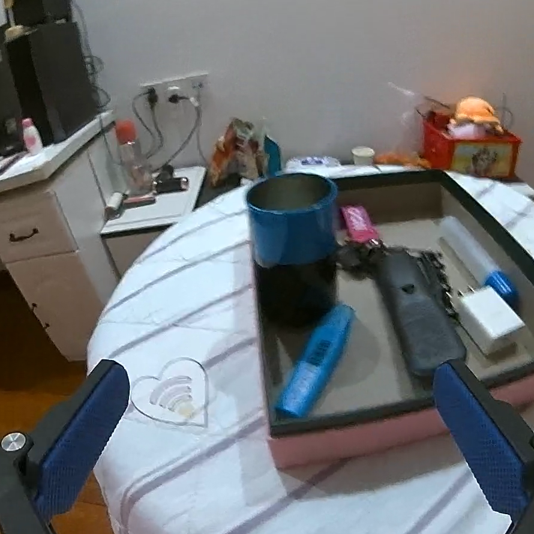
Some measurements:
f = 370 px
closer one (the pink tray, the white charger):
The pink tray
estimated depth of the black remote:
0.267 m
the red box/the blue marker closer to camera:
The blue marker
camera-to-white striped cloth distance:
0.172 m
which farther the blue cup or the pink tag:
The pink tag
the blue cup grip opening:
0.061 m
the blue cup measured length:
0.122 m
